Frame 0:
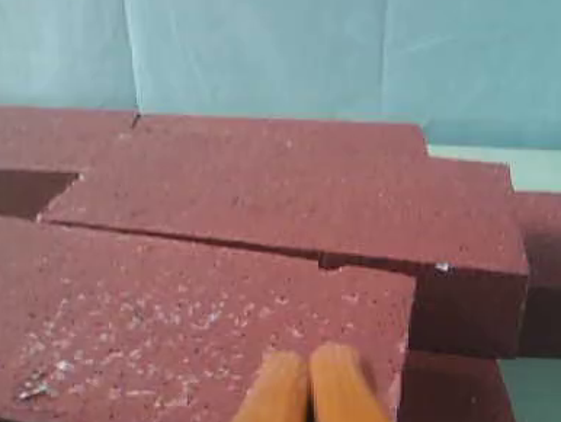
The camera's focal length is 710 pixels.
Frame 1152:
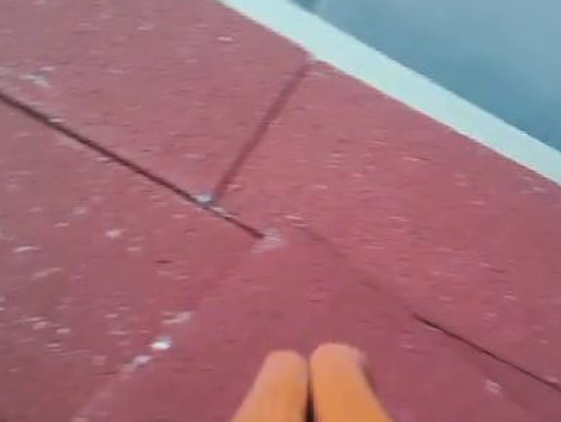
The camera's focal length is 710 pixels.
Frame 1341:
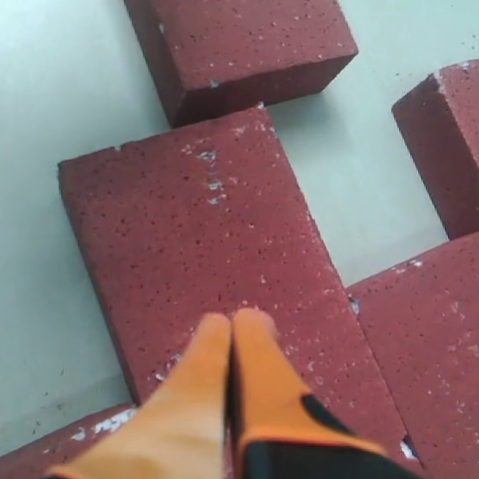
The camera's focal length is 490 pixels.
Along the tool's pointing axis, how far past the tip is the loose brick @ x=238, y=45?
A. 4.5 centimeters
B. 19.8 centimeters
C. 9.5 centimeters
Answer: B
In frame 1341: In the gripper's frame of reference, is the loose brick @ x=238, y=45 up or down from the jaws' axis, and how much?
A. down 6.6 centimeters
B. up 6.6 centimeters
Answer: B
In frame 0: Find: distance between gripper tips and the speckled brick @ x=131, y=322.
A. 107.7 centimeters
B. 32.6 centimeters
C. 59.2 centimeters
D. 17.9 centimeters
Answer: D
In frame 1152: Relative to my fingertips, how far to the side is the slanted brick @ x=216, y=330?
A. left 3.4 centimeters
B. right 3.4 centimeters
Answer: A
